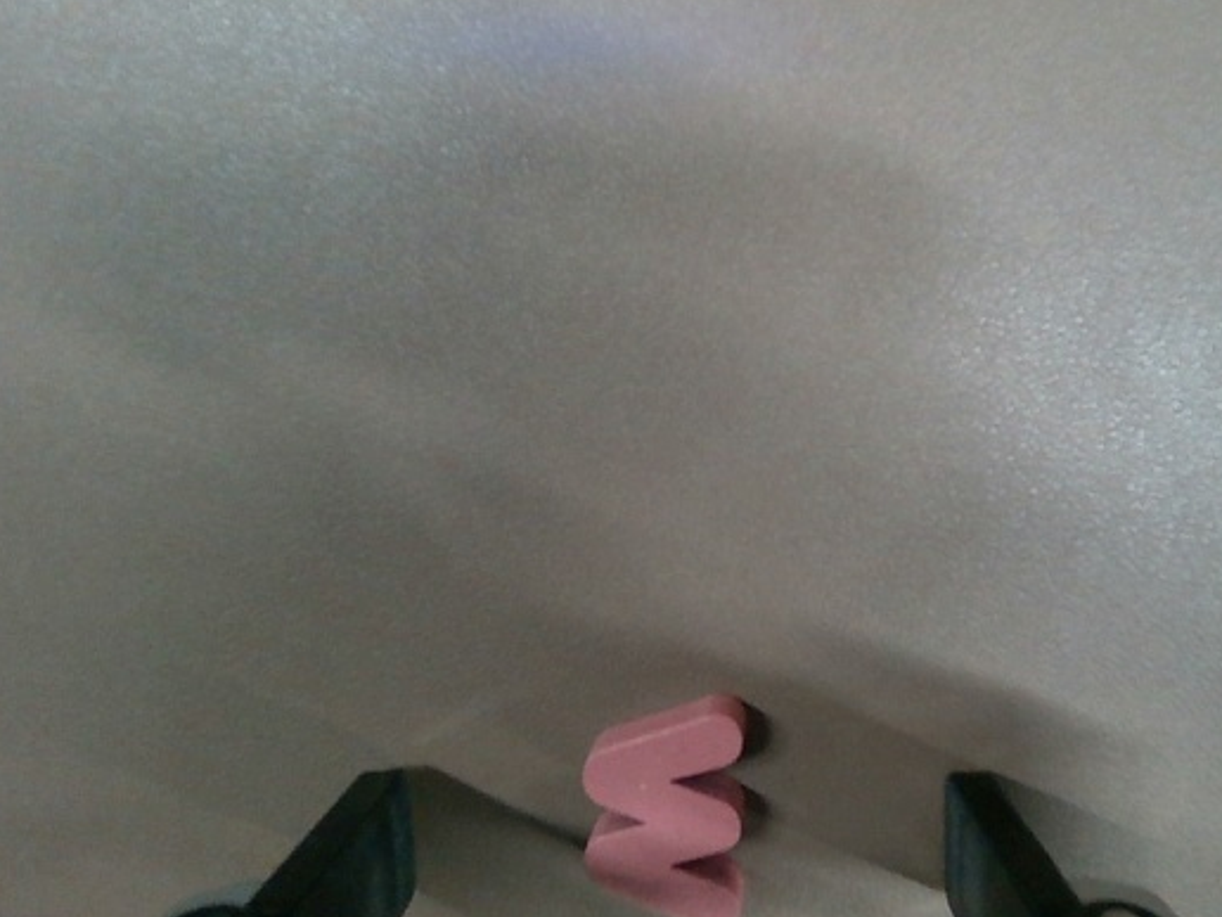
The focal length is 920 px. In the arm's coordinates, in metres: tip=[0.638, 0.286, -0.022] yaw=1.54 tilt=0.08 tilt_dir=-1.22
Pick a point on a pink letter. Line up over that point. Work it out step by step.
Pink letter: at (669, 806)
Spot straight below the gripper: (681, 780)
Offset right in the picture ~ 0.002 m
Offset up in the picture ~ 0.010 m (as if seen from straight overhead; perspective puts the point's pixel below the landing spot)
Picture right, in the arm's axes = (cos(yaw), sin(yaw)) = (cos(1.54), sin(1.54)) = (0.031, 1.000)
Picture up, in the arm's axes = (-sin(yaw), cos(yaw)) = (-1.000, 0.031)
Move = offset right * picture right + offset up * picture up = 0.002 * (0.031, 1.000) + 0.010 * (-1.000, 0.031) = (-0.010, 0.002) m
New position = tip + move = (0.638, 0.286) + (-0.010, 0.002) = (0.628, 0.288) m
Distance to move = sqrt((-0.010)**2 + 0.002**2) = 0.010 m
Already lined up (within 0.02 m)? 0.010 < 0.02, so yes
